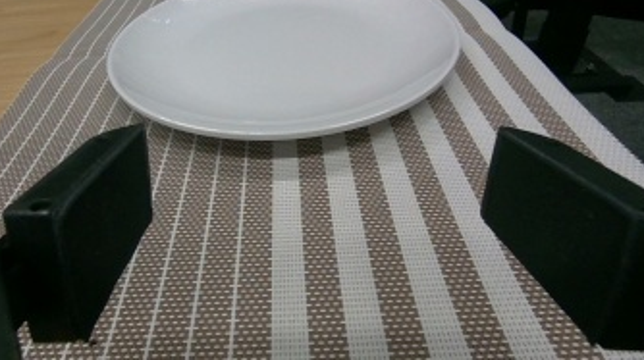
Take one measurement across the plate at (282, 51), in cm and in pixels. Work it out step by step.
Real size ≈ 19.0 cm
Edges: (108, 55), (457, 55)
Apparent size = 457 − 108 = 349 px
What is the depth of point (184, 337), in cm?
12.7
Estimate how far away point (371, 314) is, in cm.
12.8
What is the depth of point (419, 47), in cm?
23.8
